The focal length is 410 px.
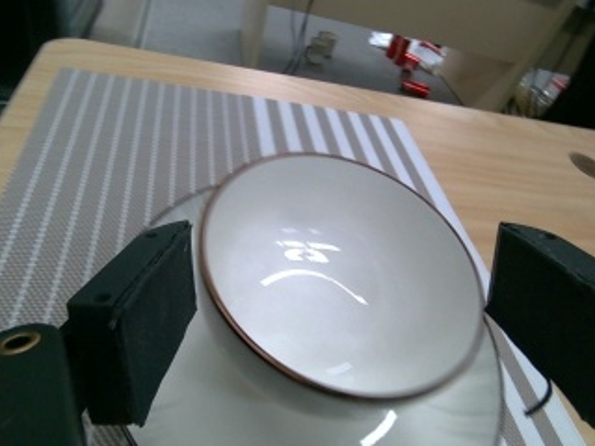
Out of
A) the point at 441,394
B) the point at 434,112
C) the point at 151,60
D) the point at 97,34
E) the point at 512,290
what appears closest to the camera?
the point at 512,290

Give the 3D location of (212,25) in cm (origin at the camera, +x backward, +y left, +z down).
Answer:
(-195.1, 40.8, -95.7)

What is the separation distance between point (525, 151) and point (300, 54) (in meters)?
1.774

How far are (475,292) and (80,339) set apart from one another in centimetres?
14.3

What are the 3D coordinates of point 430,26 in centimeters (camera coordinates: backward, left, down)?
(-155.8, -52.0, -76.7)

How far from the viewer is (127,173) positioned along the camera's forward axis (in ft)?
0.841

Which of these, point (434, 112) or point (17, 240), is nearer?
point (17, 240)

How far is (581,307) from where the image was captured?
0.229ft

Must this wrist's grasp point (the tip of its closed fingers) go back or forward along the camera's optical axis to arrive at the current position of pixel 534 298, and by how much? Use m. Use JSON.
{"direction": "back", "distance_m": 0.032}

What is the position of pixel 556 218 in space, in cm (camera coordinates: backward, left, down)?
(-35.2, -23.1, -0.4)

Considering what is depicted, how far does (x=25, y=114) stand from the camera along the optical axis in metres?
0.270

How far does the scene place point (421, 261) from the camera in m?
0.188

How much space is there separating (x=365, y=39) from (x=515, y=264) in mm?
2561

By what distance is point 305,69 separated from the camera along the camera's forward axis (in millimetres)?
1921

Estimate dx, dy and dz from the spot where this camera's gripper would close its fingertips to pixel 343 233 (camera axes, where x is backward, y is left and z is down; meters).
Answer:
(-0.089, -0.011, -0.002)

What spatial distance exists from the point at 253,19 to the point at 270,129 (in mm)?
1485

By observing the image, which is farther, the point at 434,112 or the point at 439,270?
the point at 434,112

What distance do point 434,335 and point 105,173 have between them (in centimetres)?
21.0

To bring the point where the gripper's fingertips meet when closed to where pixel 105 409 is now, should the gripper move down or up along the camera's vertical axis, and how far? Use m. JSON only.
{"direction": "down", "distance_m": 0.024}

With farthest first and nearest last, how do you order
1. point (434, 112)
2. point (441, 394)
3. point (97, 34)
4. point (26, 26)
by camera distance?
point (97, 34) → point (26, 26) → point (434, 112) → point (441, 394)

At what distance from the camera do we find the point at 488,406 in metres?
0.178

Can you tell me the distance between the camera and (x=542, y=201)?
0.365 m

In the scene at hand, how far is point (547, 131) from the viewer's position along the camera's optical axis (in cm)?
47.9

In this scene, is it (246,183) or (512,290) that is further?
(246,183)

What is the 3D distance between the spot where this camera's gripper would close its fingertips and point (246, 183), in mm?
70

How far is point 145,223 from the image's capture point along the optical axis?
0.768 feet
